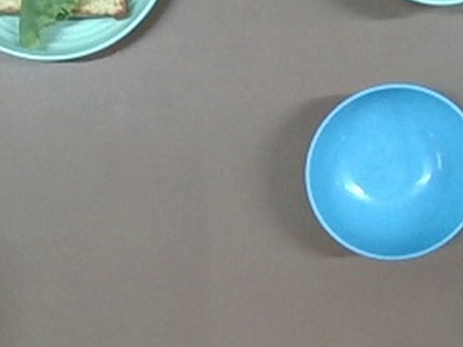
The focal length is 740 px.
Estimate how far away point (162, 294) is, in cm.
63.2
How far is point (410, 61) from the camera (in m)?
0.60
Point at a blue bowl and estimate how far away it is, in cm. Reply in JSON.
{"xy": [395, 168], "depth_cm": 60.1}
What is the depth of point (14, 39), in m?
0.58
